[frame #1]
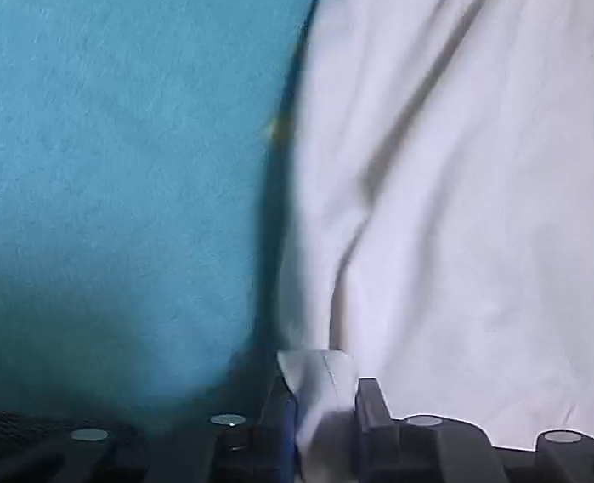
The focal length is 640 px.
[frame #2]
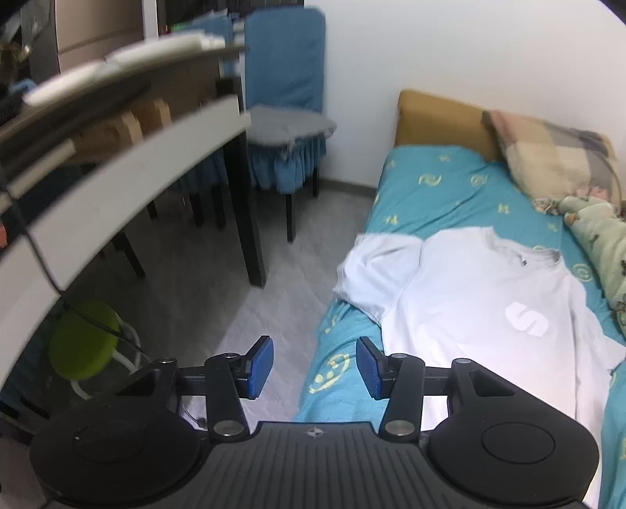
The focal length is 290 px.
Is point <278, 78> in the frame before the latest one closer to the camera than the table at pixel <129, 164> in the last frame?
yes
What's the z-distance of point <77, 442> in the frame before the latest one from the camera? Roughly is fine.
4 inches
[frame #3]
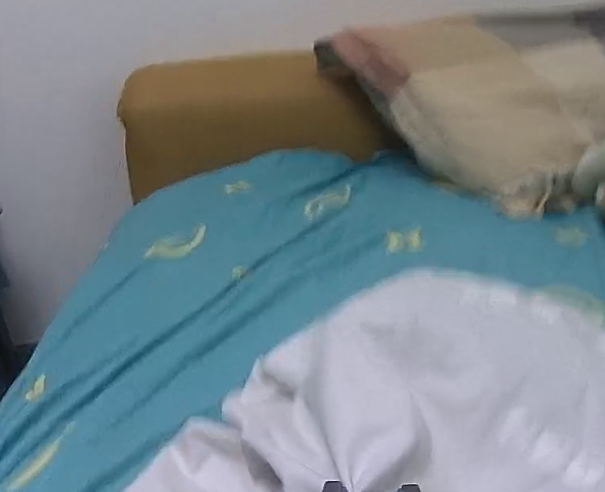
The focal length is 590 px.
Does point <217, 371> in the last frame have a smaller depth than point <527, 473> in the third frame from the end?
no
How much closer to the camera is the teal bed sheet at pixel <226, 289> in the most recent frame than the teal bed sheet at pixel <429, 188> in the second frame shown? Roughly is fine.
7 inches
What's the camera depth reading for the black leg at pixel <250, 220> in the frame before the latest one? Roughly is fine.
33 inches
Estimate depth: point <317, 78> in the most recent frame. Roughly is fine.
35 inches
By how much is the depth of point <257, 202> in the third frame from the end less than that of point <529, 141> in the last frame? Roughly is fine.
21 inches
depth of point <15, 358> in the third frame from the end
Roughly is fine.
7 inches
